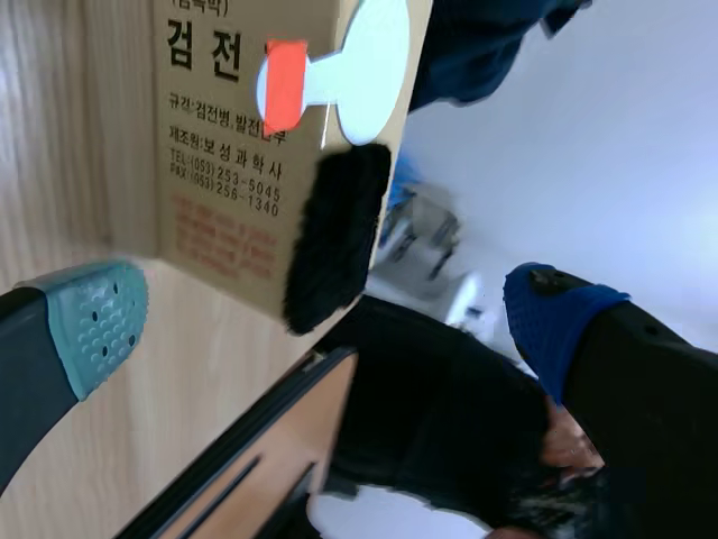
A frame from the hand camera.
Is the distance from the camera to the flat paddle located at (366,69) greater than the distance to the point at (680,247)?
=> Nope
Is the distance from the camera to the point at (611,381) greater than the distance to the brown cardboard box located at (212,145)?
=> Nope
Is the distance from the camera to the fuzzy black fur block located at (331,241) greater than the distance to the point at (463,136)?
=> Nope
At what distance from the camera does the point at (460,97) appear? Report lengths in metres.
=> Roughly 0.635 m.
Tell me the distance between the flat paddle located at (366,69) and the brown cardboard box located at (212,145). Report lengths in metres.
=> About 0.083 m apart.
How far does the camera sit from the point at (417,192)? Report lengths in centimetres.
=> It's 201.1 cm away.
